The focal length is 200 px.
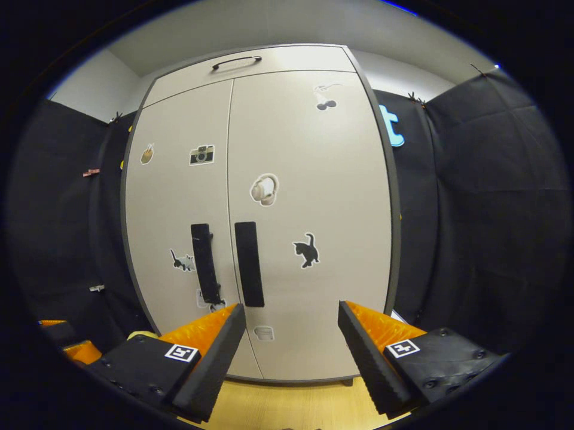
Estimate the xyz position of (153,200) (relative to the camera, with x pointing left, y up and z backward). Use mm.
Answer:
(255, 32, -304)

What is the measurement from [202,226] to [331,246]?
0.639 feet

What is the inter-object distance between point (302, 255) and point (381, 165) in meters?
0.205

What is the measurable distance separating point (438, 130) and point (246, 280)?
1.175m

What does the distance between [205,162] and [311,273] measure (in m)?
0.272

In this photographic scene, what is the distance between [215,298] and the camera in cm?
26.7

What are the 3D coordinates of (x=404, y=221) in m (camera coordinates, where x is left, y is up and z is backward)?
(-0.563, -0.034, -0.798)

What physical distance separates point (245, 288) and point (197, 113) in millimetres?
366

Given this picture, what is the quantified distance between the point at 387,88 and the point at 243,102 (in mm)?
1096

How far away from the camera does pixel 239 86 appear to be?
0.288 meters

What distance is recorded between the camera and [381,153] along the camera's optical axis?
26.9 centimetres

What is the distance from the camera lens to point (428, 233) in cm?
78.4

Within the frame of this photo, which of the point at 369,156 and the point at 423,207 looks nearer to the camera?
the point at 369,156

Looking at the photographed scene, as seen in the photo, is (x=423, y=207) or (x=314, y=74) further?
(x=423, y=207)

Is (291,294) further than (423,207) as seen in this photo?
No

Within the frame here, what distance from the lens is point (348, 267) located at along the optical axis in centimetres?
28.0

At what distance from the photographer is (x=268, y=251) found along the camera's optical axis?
29.0 cm

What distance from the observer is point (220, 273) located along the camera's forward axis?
0.300m

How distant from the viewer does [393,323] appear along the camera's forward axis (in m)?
0.089

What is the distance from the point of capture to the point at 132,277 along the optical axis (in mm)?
321

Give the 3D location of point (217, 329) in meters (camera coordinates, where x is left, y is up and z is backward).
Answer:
(0.045, -0.083, -0.097)
